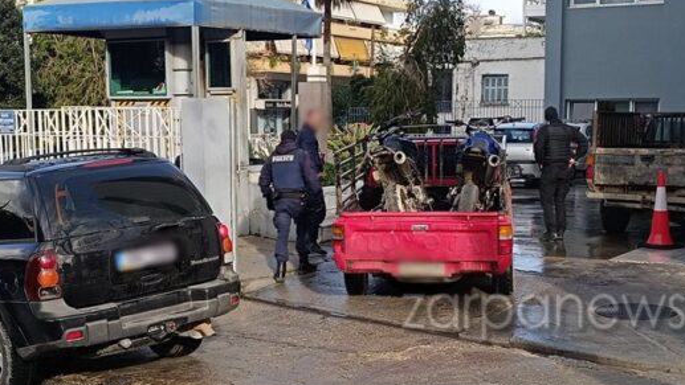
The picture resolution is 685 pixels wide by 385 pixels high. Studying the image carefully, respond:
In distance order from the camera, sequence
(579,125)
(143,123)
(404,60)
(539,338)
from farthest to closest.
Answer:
(404,60), (579,125), (143,123), (539,338)

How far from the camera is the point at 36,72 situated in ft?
108

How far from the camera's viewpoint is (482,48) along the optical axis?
4550 cm

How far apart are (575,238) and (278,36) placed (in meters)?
6.63

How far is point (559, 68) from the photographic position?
30411 mm

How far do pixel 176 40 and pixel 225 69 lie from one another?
1257mm

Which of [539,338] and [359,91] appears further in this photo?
[359,91]

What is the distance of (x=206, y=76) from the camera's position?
1684 centimetres

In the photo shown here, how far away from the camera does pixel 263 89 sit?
58259 mm

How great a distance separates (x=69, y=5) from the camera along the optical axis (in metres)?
14.6

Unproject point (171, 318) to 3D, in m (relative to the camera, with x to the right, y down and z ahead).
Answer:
(-1.31, 0.96, 7.55)

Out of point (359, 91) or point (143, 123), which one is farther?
point (359, 91)

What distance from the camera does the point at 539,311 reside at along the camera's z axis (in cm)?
977

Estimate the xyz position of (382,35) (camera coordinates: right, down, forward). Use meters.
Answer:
(2.64, -10.51, 66.69)

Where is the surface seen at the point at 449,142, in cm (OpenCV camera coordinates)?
(136, -64, 1271)

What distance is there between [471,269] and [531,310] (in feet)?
2.38

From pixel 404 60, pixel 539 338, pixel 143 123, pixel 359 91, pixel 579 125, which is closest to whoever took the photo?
pixel 539 338

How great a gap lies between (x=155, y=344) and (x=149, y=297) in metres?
1.27

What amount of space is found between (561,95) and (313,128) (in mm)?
19247

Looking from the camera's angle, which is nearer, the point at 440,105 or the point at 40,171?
the point at 40,171

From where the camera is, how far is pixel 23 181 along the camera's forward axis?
7287mm

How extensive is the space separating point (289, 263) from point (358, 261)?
117 inches

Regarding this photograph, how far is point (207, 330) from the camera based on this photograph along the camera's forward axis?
27.5ft
